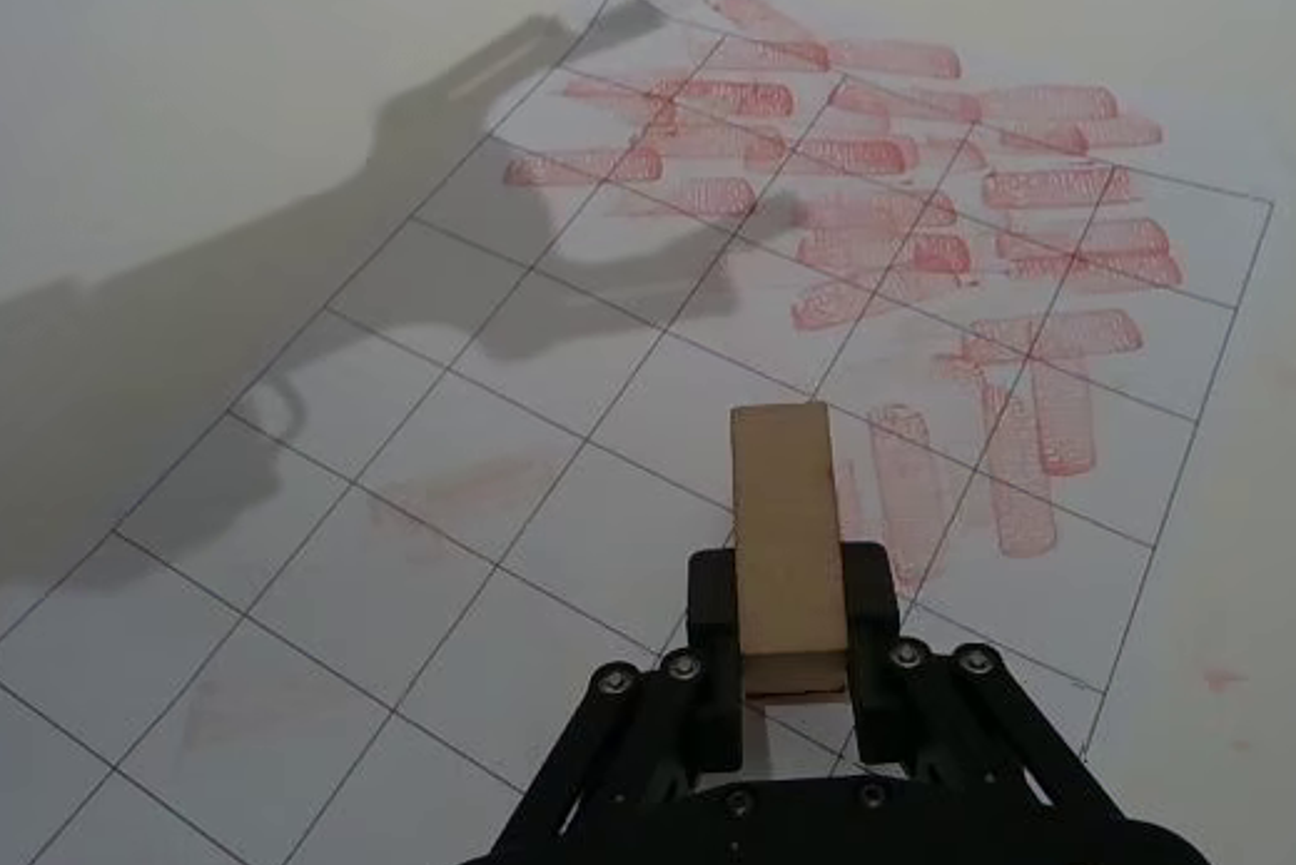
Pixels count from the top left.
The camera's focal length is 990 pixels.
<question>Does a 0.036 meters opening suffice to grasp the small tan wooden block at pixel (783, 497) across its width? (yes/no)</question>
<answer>yes</answer>
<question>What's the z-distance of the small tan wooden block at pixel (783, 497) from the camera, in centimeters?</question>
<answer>Maybe 16.7 centimeters.</answer>
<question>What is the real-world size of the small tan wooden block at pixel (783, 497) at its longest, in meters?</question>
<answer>I'd say 0.049 meters.</answer>
